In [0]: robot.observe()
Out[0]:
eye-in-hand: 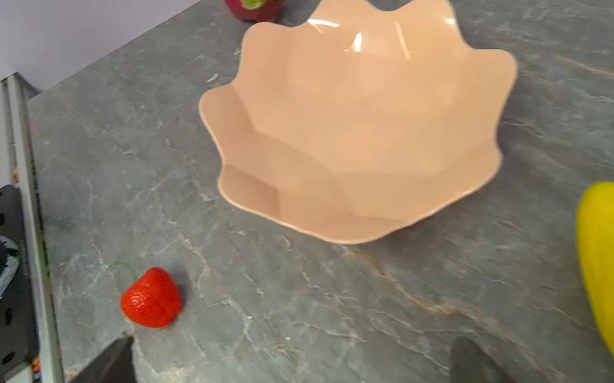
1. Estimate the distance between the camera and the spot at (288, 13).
around 18.2 inches
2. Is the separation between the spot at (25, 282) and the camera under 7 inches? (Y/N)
N
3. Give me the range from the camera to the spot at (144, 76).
around 18.0 inches
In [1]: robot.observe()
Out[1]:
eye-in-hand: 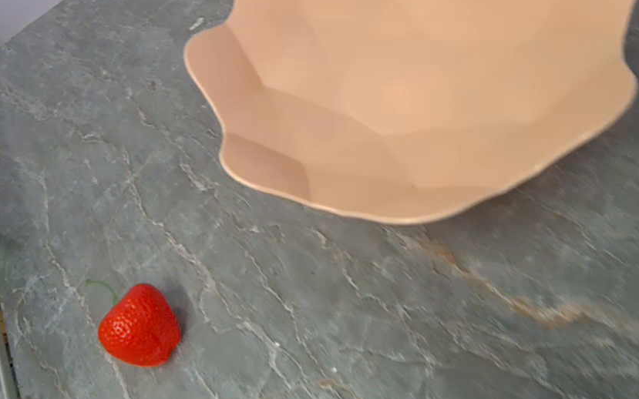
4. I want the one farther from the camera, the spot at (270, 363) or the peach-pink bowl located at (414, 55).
the peach-pink bowl located at (414, 55)
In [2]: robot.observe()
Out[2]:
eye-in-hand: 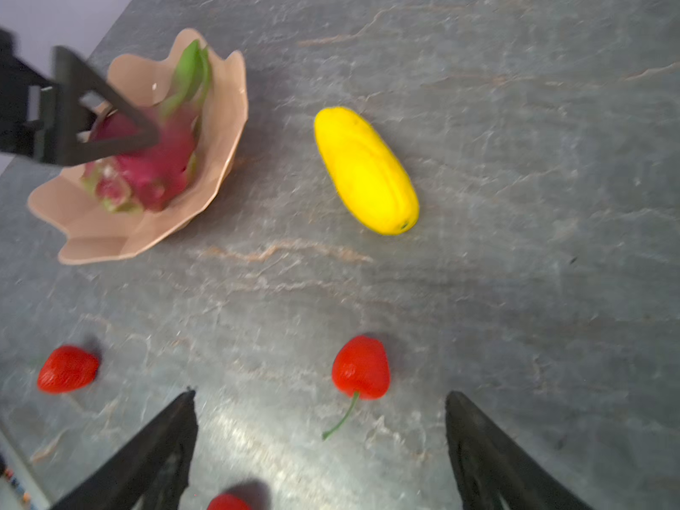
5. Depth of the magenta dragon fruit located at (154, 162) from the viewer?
around 9.9 inches
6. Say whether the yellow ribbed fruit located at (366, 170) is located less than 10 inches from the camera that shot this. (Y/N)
Y
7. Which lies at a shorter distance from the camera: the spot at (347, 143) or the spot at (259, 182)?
the spot at (347, 143)
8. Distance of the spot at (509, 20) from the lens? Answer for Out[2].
around 11.5 inches
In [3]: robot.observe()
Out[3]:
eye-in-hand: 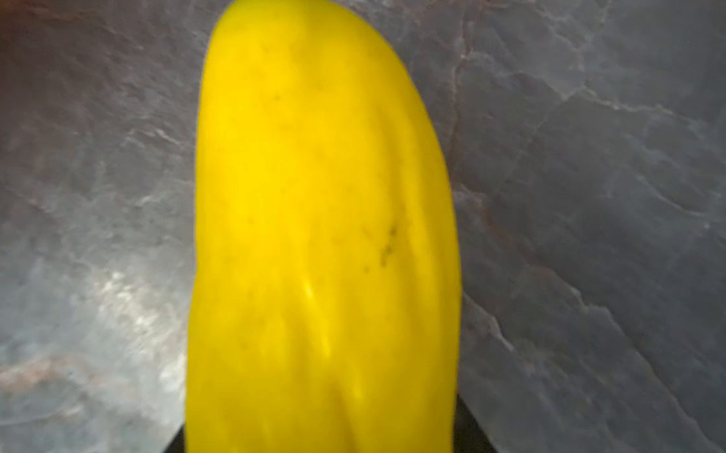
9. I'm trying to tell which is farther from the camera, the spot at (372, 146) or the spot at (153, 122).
the spot at (153, 122)
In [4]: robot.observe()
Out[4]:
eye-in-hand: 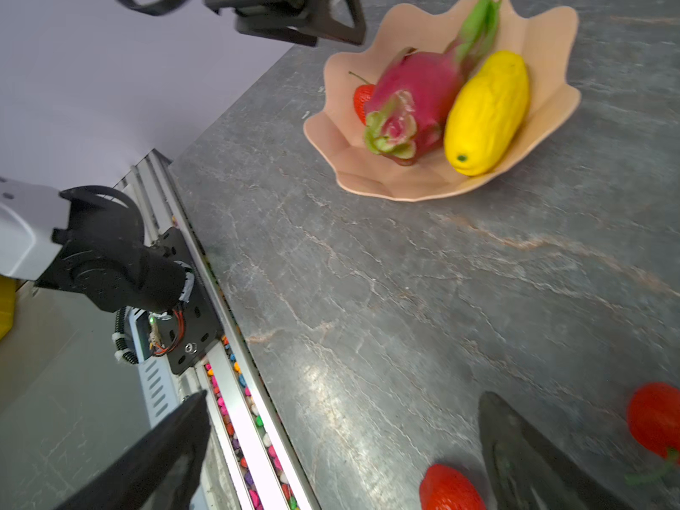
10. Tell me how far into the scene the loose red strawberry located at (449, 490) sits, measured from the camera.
around 7.3 inches
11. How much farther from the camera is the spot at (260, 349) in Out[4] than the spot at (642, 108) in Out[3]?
7.6 inches
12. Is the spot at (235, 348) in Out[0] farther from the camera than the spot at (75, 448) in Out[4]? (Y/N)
N
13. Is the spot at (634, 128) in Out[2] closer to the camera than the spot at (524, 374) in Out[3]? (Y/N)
N
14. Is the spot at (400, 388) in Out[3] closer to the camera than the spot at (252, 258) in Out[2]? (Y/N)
Y
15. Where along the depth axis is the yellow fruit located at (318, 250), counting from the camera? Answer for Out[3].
around 2.6 inches
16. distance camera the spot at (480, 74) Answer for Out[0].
around 11.6 inches
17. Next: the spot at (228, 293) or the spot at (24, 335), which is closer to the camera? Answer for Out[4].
the spot at (228, 293)
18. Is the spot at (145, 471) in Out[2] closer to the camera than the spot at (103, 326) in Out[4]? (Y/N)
Y
